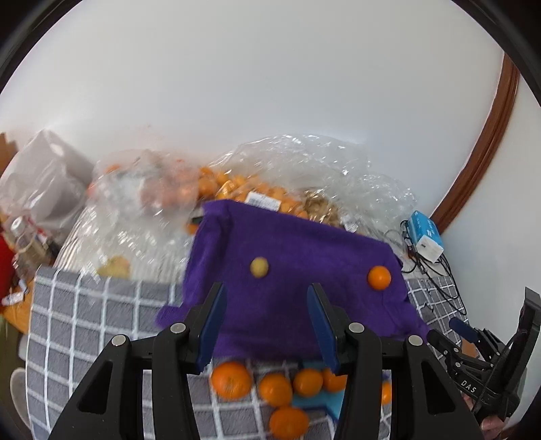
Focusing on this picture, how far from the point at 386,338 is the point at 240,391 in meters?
0.153

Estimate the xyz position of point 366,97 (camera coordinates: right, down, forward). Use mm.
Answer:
(199, -276, 315)

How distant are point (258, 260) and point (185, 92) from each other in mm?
320

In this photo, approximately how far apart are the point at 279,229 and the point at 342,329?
0.260m

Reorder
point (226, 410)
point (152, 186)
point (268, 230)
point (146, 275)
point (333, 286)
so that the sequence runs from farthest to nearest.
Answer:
point (268, 230) > point (333, 286) > point (152, 186) > point (146, 275) > point (226, 410)

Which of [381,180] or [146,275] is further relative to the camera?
[381,180]

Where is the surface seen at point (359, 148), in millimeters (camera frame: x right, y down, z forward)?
(204, -190, 397)

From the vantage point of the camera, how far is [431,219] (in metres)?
0.565

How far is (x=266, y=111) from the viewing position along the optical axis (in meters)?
0.336

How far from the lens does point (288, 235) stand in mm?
336

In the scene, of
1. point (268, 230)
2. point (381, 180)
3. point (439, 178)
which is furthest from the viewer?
point (439, 178)

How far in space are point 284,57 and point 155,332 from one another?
447mm

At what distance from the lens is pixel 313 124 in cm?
35.8

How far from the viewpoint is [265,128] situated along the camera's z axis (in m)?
0.359

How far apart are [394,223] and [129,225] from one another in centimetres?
54.1

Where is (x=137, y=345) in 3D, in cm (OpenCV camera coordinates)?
(-5.4, 4.6, 6.5)

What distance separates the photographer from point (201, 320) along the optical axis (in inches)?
3.20

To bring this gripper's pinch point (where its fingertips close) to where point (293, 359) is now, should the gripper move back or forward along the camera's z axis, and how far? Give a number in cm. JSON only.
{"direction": "forward", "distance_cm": 7.2}

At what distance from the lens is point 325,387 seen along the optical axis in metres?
0.182

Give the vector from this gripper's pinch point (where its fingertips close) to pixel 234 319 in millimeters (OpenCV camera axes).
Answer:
(-37, 62, 91)

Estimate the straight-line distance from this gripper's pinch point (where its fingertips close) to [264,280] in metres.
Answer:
0.145

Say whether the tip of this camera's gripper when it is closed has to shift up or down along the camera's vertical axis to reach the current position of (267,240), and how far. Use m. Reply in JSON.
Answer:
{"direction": "up", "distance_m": 0.025}

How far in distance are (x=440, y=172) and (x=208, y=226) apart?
2.125ft

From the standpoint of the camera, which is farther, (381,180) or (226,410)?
(381,180)

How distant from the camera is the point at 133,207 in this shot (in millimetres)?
236

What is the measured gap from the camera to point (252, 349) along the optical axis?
181 mm

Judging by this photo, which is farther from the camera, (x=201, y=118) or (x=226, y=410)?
(x=201, y=118)
